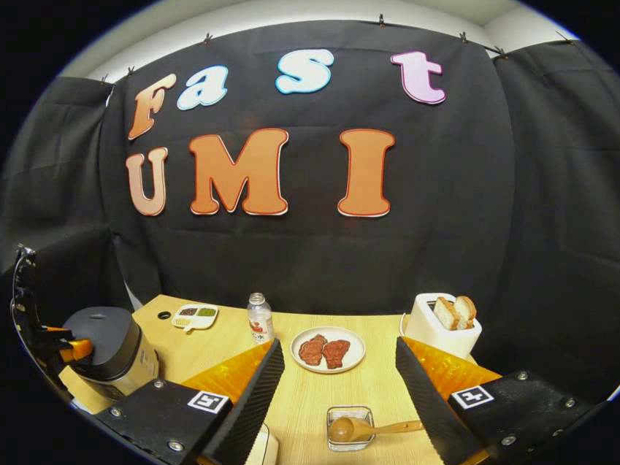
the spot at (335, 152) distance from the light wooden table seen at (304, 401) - 29.5 inches
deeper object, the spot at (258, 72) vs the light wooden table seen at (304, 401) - the spot at (258, 72)
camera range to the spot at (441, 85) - 22.8 inches
